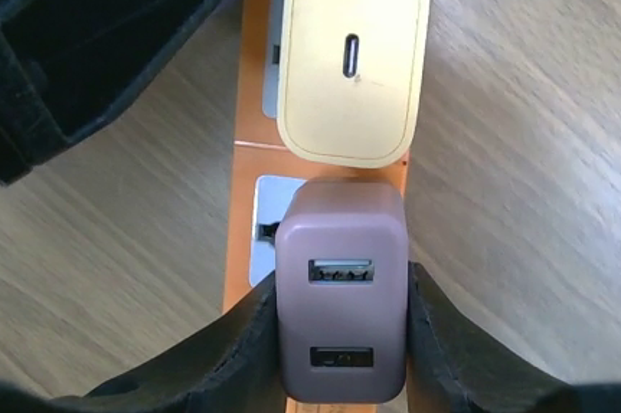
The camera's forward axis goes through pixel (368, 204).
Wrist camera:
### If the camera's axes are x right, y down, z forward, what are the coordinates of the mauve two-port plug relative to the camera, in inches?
(-0.2, 0.8, 4.6)

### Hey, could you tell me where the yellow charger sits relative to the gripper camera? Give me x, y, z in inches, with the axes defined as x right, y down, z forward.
(-0.1, -1.2, 4.3)

